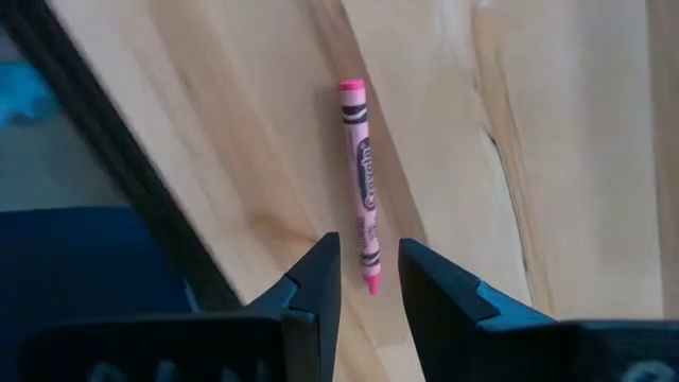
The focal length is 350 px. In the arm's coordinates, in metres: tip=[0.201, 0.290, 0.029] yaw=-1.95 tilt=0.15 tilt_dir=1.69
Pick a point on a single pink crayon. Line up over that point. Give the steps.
Single pink crayon: pixel (361, 171)
Where the gripper would land: (384, 198)
Error right in the picture ~ -0.009 m
Error up in the picture ~ 0.015 m
Picture right, in the arm's axes = (cos(yaw), sin(yaw)) = (cos(-1.95), sin(-1.95)) = (-0.370, -0.929)
Picture up, in the arm's axes = (-sin(yaw), cos(yaw)) = (0.929, -0.370)
Move = error right * picture right + error up * picture up = -0.009 * (-0.370, -0.929) + 0.015 * (0.929, -0.370) = (0.017, 0.003) m
Target = tip + move = (0.201, 0.290) + (0.017, 0.003) = (0.218, 0.293) m
Length of the move = sqrt(0.017**2 + 0.003**2) = 0.017 m
Lined up already (within 0.02 m)? 0.017 < 0.02, so yes
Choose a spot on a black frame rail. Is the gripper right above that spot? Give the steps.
Black frame rail: pixel (118, 159)
Where the gripper would land: (384, 198)
Error right in the picture ~ -0.112 m
Error up in the picture ~ 0.014 m
Picture right, in the arm's axes = (cos(yaw), sin(yaw)) = (cos(-1.95), sin(-1.95)) = (-0.370, -0.929)
Picture up, in the arm's axes = (-sin(yaw), cos(yaw)) = (0.929, -0.370)
Move = error right * picture right + error up * picture up = -0.112 * (-0.370, -0.929) + 0.014 * (0.929, -0.370) = (0.054, 0.099) m
Target = tip + move = (0.201, 0.290) + (0.054, 0.099) = (0.255, 0.389) m
Length of the move = sqrt(0.054**2 + 0.099**2) = 0.113 m
Lined up (within 0.02 m)? 0.113 >= 0.02, so no
